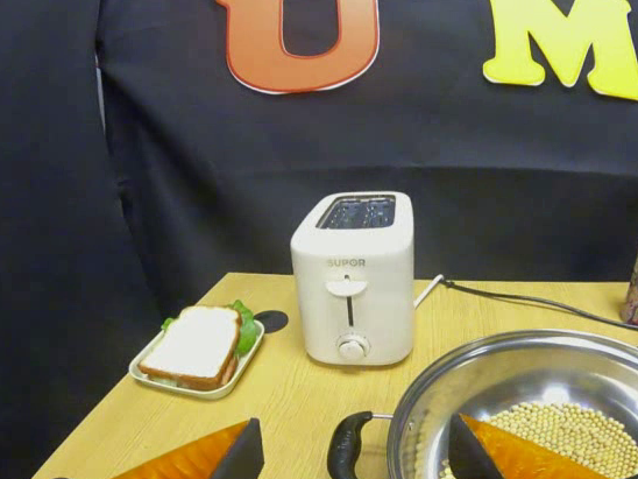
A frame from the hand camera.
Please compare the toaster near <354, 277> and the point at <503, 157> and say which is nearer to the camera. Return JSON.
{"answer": "toaster near <354, 277>"}
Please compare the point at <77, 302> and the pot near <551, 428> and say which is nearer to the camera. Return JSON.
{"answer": "pot near <551, 428>"}
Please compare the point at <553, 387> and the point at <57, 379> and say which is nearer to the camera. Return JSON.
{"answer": "point at <553, 387>"}
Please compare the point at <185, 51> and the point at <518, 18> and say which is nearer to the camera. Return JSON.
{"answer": "point at <518, 18>"}
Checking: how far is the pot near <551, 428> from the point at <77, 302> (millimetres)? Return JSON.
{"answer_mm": 751}
